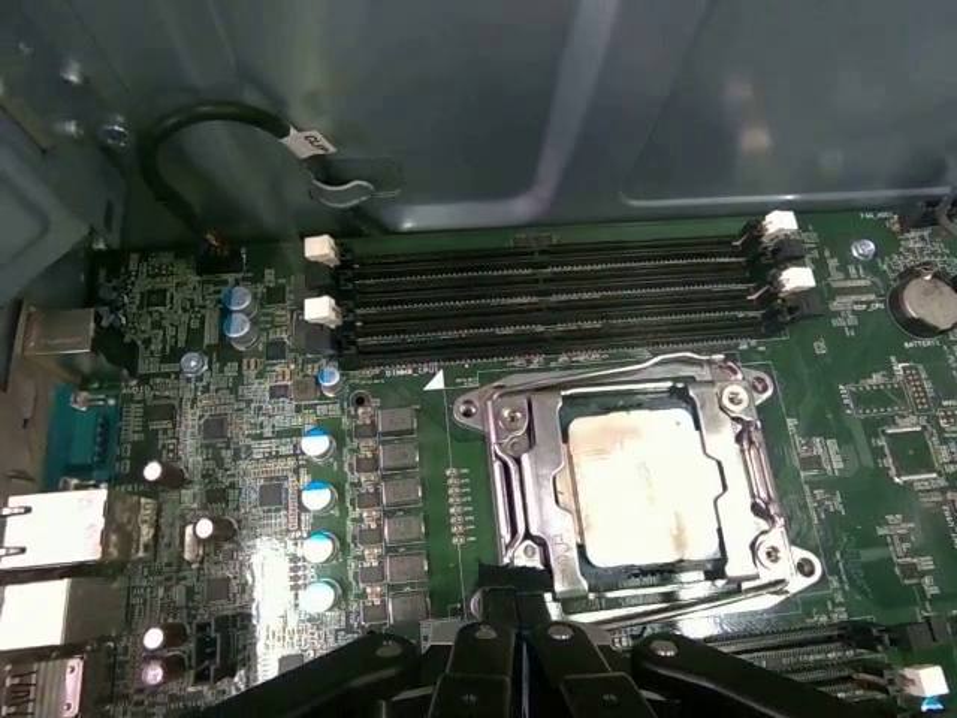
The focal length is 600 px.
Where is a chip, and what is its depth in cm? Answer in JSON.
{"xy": [404, 530], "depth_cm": 16.4}
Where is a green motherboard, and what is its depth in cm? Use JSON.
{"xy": [859, 419], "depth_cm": 19.1}
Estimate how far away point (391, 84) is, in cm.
14.7
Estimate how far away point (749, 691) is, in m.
0.094
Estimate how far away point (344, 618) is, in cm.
16.3
